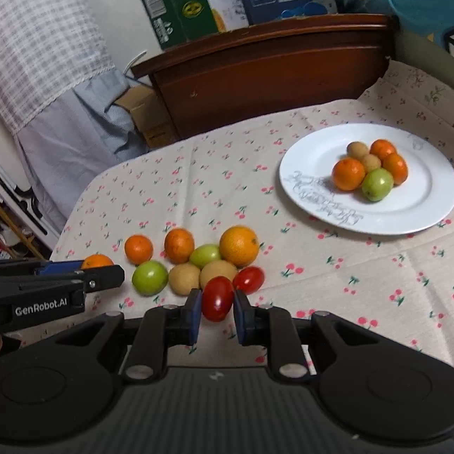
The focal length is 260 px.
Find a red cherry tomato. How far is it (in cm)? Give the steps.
Position in the image: (217, 298)
Endpoints: (216, 322), (219, 276)
Span in the image = √((219 − 216)² + (322 − 276)²) = 46 px
True span ≈ 2.7 cm
Depth = focal length × true span / span in the image = 260 × 2.7 / 46 = 15.3 cm
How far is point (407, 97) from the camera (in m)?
0.27
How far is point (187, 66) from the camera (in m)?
0.40
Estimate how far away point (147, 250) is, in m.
0.25
